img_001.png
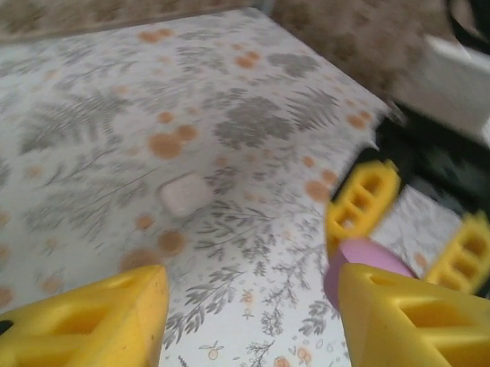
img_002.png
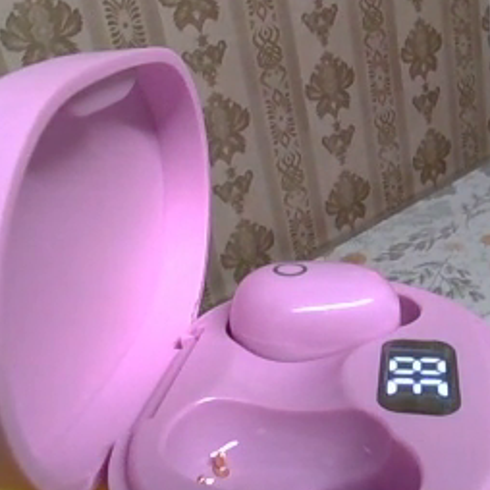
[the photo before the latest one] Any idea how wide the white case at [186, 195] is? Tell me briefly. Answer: Edge to edge, the white case at [186, 195] spans 5.6 centimetres.
